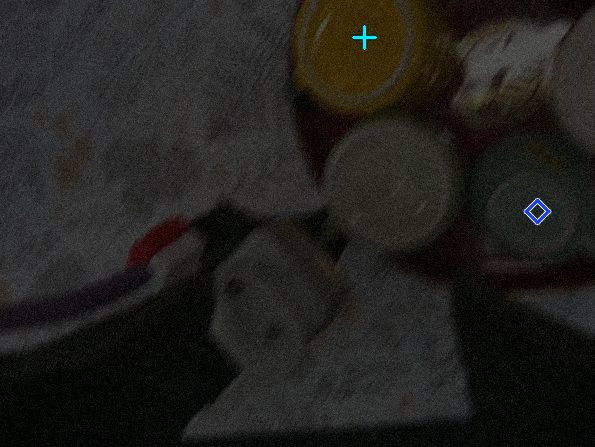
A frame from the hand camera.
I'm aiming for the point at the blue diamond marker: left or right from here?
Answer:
right
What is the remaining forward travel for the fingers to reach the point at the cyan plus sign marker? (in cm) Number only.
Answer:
16.1
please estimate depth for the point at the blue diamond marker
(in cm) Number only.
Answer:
26.2
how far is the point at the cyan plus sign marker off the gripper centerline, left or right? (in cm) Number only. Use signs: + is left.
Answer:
-1.7
